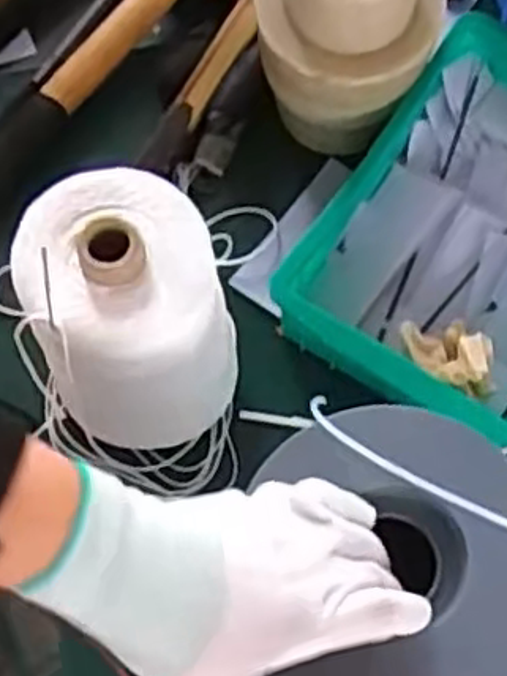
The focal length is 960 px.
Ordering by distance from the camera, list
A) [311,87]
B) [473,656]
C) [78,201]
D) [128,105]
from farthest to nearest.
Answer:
[128,105]
[311,87]
[78,201]
[473,656]

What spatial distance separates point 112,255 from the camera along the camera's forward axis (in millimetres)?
487

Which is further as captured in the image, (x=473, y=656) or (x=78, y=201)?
(x=78, y=201)

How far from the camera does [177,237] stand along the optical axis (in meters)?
0.503

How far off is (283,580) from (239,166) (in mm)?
379

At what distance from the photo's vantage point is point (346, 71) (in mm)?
610

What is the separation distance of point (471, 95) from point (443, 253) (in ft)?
0.360

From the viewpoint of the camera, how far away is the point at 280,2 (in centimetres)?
61.7

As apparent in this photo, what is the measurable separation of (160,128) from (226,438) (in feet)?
0.713

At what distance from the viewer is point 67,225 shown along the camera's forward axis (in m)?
0.504

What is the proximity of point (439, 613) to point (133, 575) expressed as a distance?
0.513ft

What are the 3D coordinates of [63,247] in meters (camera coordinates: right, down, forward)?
(-0.095, -0.044, 0.498)

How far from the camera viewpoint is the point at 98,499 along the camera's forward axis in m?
0.390

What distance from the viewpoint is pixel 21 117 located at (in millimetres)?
708

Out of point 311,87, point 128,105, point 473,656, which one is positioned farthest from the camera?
point 128,105

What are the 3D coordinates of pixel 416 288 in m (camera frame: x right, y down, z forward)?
(0.104, -0.030, 0.624)

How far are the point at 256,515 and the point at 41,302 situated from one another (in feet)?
0.519

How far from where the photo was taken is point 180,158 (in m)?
0.690

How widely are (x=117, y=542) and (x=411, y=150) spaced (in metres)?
0.369

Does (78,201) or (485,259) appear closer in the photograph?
(78,201)

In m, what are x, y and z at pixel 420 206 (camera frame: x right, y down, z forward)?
(0.108, -0.082, 0.638)

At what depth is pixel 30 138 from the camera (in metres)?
0.701
